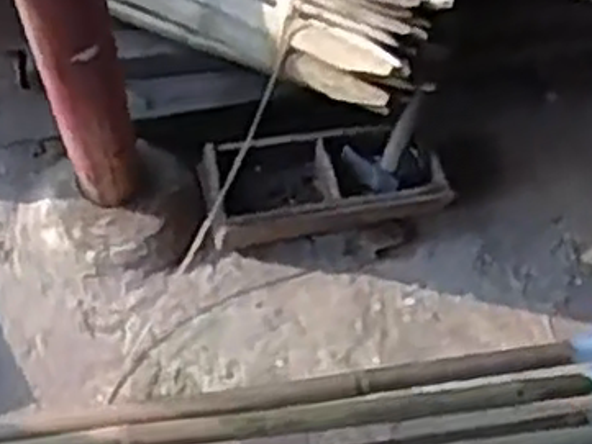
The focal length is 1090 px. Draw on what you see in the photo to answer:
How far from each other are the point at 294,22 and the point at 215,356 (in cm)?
40.8

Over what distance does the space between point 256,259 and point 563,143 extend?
447 mm

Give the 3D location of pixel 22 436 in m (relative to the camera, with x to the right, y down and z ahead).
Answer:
(-0.269, 0.211, 1.082)

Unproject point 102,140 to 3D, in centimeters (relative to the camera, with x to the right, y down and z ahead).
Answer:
(-20.4, -8.7, 114.9)

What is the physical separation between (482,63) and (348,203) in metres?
0.277

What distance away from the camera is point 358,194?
1362 millimetres

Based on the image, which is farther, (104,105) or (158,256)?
(158,256)

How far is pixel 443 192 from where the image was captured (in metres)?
1.370

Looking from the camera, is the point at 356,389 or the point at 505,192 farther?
the point at 505,192

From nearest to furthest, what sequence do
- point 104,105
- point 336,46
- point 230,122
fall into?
1. point 104,105
2. point 336,46
3. point 230,122

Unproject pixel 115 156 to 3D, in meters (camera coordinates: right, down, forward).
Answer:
(-0.199, -0.073, 1.202)

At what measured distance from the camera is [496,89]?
4.740 feet

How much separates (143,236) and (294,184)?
201mm

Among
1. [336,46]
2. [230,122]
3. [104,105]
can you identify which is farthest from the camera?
[230,122]

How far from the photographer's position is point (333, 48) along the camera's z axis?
1208 millimetres

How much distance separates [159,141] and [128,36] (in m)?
0.139

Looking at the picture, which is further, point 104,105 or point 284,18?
point 284,18

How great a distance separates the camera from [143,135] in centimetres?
135.6

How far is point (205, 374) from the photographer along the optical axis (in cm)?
130.1

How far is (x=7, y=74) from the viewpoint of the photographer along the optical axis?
1.359 m

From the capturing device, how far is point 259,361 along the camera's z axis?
1.314 metres

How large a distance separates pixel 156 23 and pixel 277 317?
38.1 centimetres

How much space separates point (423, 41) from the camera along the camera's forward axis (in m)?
1.231
